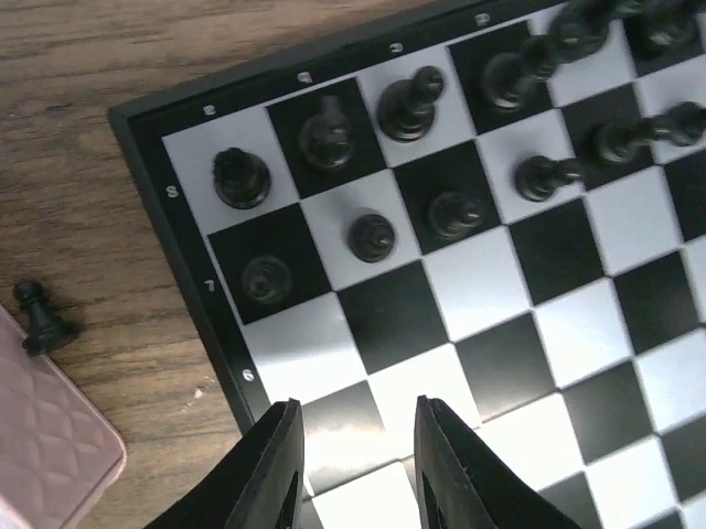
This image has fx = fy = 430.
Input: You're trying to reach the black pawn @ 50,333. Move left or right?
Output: left
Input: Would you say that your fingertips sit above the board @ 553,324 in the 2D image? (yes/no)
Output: no
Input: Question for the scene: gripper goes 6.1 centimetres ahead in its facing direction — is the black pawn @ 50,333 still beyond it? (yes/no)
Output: no
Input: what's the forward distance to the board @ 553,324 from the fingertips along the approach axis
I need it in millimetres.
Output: 60 millimetres
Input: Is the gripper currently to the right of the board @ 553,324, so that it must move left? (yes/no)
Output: no
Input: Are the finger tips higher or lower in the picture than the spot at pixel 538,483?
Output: higher
